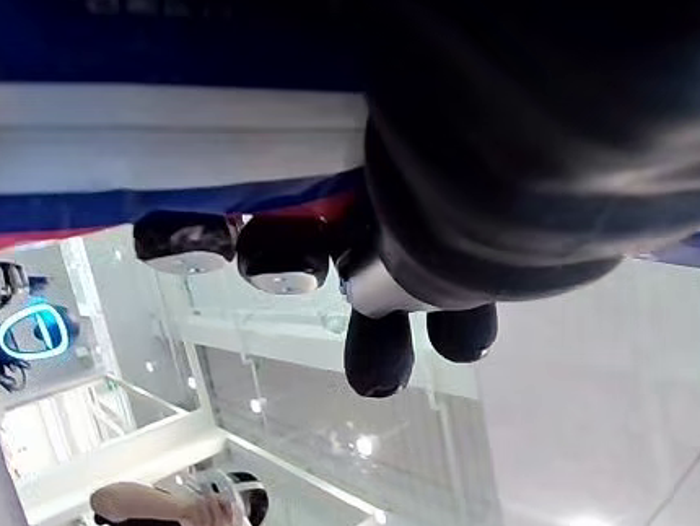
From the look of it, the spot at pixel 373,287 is 105 mm from the camera.
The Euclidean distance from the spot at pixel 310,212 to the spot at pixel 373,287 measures 21 mm.
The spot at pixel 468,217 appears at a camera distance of 63 mm.
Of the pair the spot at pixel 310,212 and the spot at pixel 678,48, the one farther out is the spot at pixel 310,212.
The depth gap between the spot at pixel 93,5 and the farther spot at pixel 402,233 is 23 mm.
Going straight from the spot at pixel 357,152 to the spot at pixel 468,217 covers 19 mm.
